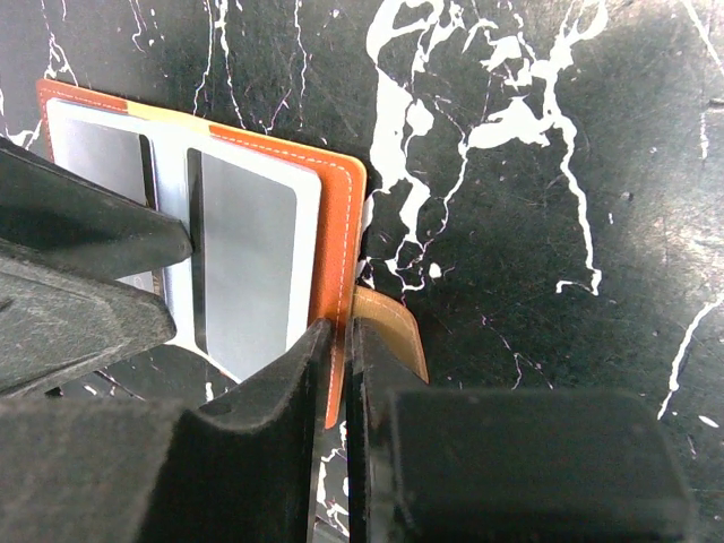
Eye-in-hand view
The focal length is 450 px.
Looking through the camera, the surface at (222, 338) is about 176 millimetres away.
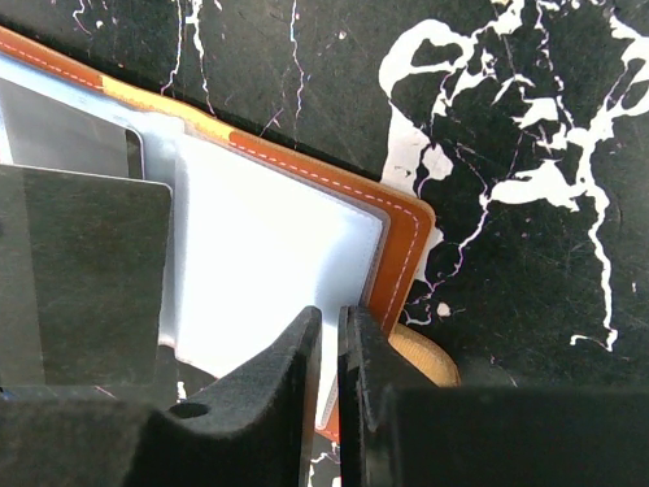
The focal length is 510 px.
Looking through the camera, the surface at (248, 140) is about 137 millimetres away.
